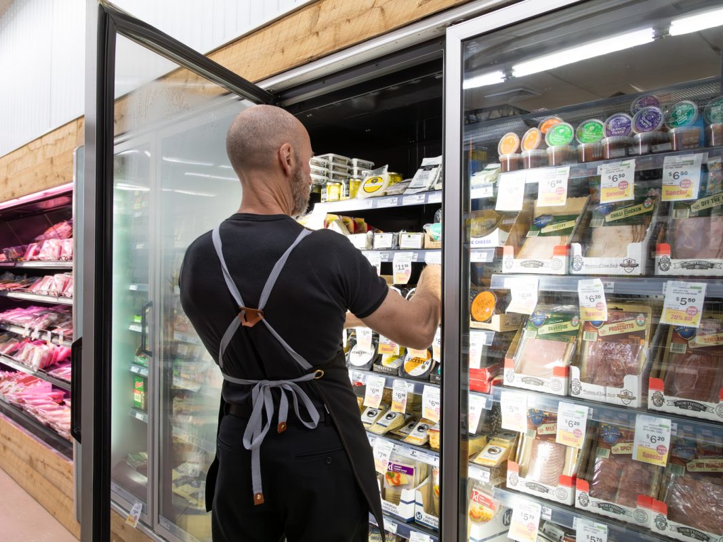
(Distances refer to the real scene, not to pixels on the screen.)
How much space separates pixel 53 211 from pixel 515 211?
5.14 metres

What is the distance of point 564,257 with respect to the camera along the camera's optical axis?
173cm

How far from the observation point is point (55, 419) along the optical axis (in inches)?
161

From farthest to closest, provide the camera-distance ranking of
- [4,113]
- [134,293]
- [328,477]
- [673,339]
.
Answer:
[4,113] → [134,293] → [673,339] → [328,477]

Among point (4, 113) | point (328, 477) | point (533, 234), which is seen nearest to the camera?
point (328, 477)

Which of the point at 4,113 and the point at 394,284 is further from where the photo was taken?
the point at 4,113

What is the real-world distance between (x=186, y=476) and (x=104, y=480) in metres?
0.94

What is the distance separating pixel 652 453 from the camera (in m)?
1.51

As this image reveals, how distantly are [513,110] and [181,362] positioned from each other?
1835 millimetres

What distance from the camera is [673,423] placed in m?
1.48

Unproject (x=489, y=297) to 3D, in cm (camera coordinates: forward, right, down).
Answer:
(187, 47, 10)

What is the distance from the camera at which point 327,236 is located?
4.31ft

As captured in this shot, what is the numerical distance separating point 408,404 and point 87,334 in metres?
1.56

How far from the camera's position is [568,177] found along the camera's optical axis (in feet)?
5.71

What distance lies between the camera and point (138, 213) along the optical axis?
2.18m

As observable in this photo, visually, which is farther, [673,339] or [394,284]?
[394,284]

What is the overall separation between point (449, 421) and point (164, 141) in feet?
5.28

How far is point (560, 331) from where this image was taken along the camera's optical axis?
1.87 m

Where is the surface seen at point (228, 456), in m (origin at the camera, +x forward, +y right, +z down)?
(1.40, -0.37, 0.51)

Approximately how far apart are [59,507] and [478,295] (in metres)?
3.46

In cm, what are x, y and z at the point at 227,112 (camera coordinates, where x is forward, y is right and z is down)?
(228, -61, -72)

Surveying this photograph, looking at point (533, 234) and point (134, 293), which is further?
point (134, 293)

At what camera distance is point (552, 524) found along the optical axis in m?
1.87
